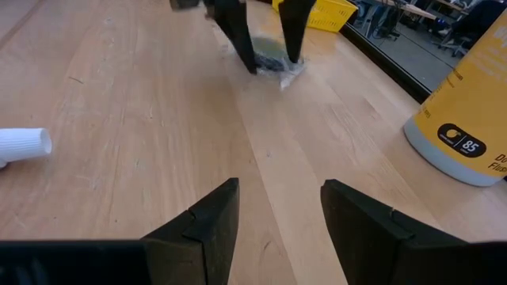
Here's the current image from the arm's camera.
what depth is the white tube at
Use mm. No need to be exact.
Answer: From the viewpoint of this photo, the white tube is 131 mm away.
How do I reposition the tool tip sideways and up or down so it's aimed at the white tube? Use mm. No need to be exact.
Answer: In the wrist camera view, aligning the jaws with the white tube takes a move of 129 mm to the left and 11 mm up.
